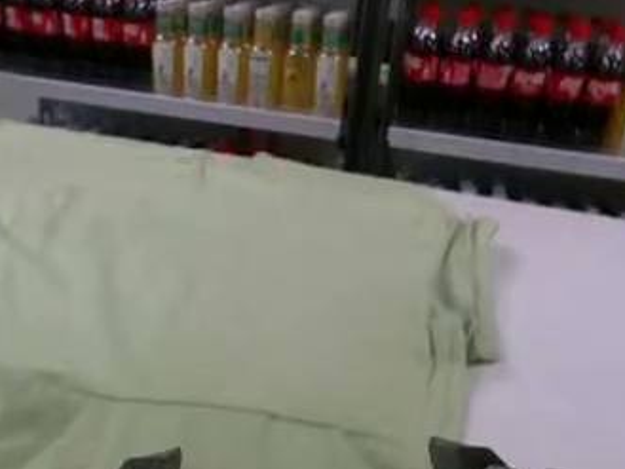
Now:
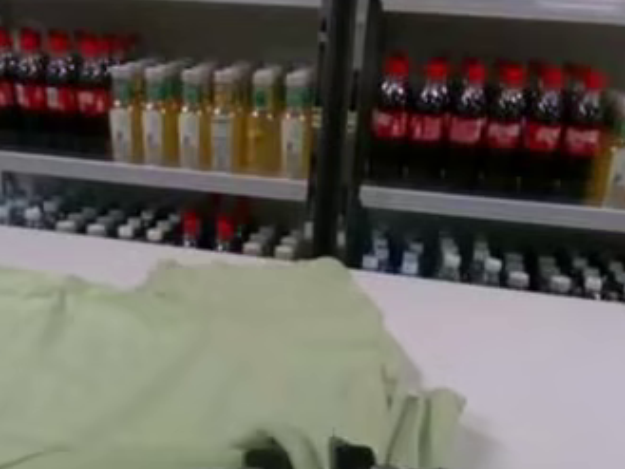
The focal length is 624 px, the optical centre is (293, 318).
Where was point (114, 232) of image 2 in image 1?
hidden
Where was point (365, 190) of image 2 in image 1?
[394, 131]
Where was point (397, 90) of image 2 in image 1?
[430, 34]
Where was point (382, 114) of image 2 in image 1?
[414, 58]
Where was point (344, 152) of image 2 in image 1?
[375, 95]
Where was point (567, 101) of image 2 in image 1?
[591, 52]
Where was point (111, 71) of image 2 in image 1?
[155, 4]
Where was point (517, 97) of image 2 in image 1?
[544, 47]
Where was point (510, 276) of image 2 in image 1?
hidden
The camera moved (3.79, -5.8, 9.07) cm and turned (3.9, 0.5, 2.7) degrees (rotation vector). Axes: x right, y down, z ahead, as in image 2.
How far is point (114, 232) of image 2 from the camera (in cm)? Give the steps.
Same point in image 1: hidden, so can't triangulate
Estimated depth ≈ 144.4 cm
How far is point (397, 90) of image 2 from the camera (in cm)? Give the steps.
Same point in image 1: (430, 34)
Lens distortion: small
Without the rotation = (430, 34) rotated by (-3.9, -0.5, -2.7) degrees = (408, 78)
Parallax in y = 78 − 90 = -12 px
Pixels from centre = 78 − 318 = -240 px
Depth = (focal length × move down − pixels from centre × move ahead) ÷ parallax = (624 × (-5.8) − (-240) × 9.07) ÷ (-12) = (-3619.2 − (-2176.8)) ÷ (-12) = -1442.4 ÷ (-12) = 120.2 cm
